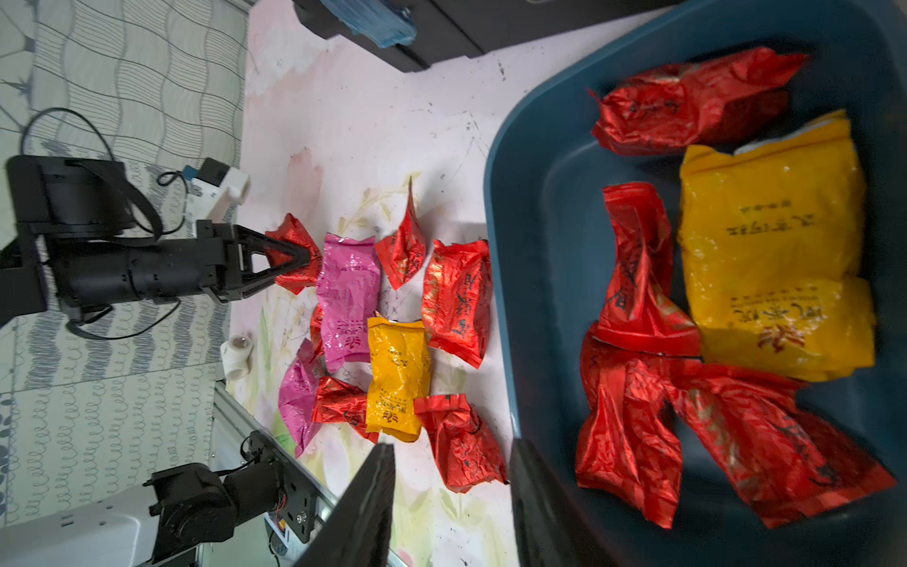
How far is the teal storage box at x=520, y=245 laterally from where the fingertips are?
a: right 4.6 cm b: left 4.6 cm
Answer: a
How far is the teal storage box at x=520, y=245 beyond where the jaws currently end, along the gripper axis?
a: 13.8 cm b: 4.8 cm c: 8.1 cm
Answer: a
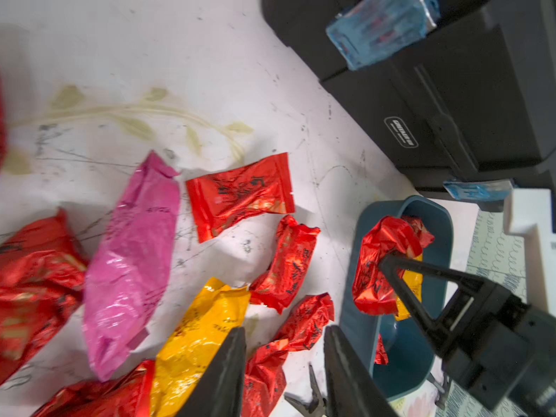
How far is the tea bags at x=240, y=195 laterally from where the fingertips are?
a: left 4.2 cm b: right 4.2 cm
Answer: a
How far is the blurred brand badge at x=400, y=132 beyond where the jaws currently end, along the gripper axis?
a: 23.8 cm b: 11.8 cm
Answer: a
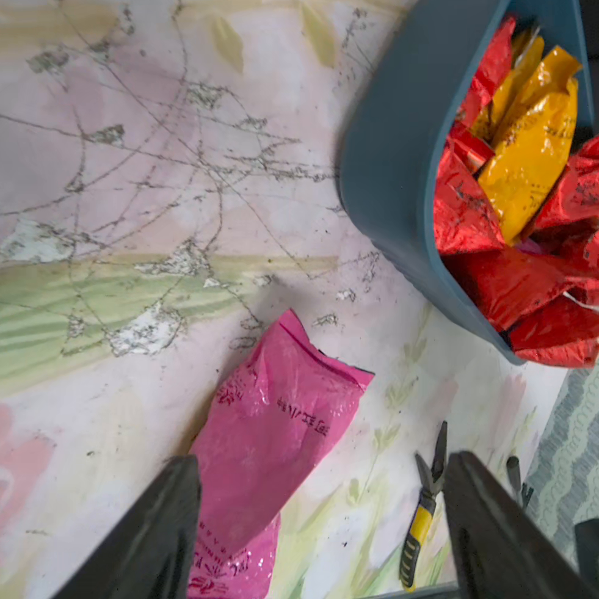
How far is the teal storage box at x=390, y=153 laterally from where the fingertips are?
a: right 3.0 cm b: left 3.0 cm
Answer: a
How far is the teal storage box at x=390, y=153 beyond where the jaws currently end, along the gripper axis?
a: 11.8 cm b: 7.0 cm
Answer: a
